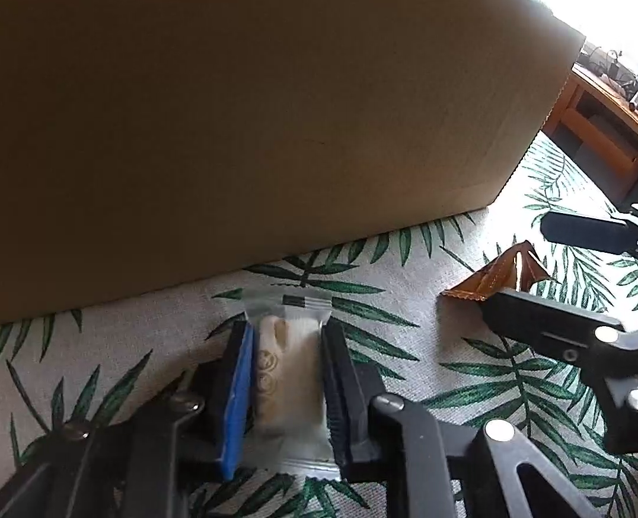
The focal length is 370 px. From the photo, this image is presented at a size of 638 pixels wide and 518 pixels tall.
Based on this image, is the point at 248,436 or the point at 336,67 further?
the point at 248,436

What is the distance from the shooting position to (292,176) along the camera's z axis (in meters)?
0.109

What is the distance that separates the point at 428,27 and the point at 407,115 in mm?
32

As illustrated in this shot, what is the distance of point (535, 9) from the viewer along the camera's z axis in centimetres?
8.7

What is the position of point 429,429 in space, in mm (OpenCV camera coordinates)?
(24, 37, 70)

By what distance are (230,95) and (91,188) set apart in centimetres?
4.3

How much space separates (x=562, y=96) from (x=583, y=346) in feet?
3.961

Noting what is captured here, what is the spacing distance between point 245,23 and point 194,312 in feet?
0.329

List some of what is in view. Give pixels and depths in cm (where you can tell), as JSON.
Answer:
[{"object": "small clear-wrapped white snack pack", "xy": [289, 379]}, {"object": "big cardboard box", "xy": [174, 113], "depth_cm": 7.3}, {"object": "crumpled copper-foil snack", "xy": [523, 271], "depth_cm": 14.9}]

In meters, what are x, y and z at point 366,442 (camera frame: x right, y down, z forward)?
(0.011, 0.040, 0.071)

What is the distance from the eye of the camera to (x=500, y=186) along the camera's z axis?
0.189 m

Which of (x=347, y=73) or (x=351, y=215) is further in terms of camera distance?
(x=351, y=215)

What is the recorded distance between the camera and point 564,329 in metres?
0.097

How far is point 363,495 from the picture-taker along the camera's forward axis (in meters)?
0.101

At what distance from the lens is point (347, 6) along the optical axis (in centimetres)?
6.8

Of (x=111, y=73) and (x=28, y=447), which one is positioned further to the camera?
(x=28, y=447)

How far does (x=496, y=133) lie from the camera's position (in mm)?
141

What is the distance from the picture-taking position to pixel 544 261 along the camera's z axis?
0.619 feet
